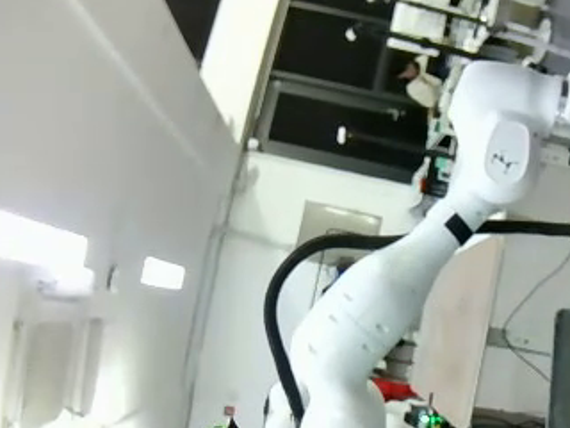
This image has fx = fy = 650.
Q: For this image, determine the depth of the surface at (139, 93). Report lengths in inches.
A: Depth: 142.7 in.
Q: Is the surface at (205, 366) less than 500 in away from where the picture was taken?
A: yes
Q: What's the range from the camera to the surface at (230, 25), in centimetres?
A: Depth: 550.9 cm.
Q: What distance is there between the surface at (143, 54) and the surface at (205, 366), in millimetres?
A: I get 3225 mm.
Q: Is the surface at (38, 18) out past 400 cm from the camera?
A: no
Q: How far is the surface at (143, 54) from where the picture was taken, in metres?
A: Its depth is about 3.547 m.
